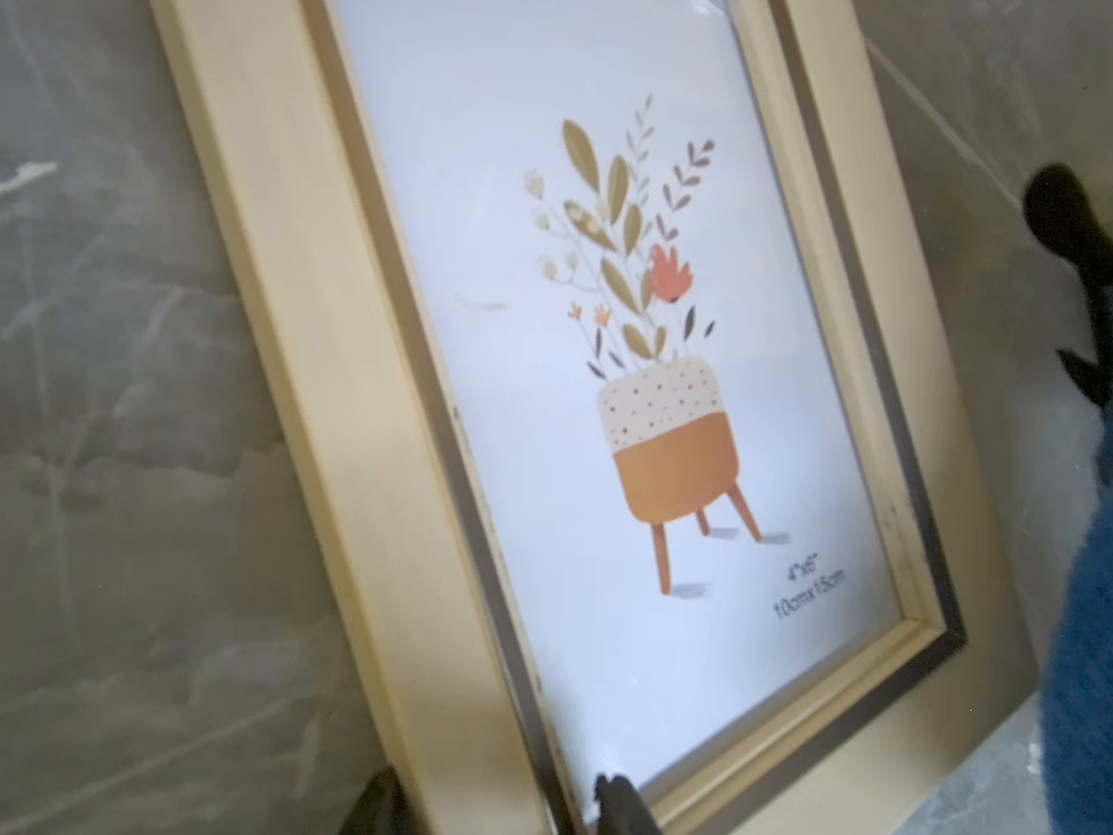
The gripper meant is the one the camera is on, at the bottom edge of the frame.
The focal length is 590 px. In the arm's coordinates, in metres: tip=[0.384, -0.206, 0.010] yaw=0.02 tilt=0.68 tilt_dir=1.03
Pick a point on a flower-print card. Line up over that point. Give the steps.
Flower-print card: at (555, 95)
Where the gripper would land: (482, 813)
Gap right in the picture ≈ 0.017 m
Gap up in the picture ≈ 0.122 m
Picture right, in the arm's axes = (cos(yaw), sin(yaw)) = (cos(0.02), sin(0.02)) = (1.000, 0.020)
Picture up, in the arm's axes = (-sin(yaw), cos(yaw)) = (-0.020, 1.000)
Move = gap right × picture right + gap up × picture up = 0.017 × (1.000, 0.020) + 0.122 × (-0.020, 1.000) = (0.015, 0.122) m
Goal = tip + move = (0.384, -0.206) + (0.015, 0.122) = (0.399, -0.084) m
Length of the move = √(0.015² + 0.122²) = 0.123 m
Lined up before the move (within 0.02 m)? 0.123 ≥ 0.02, so no
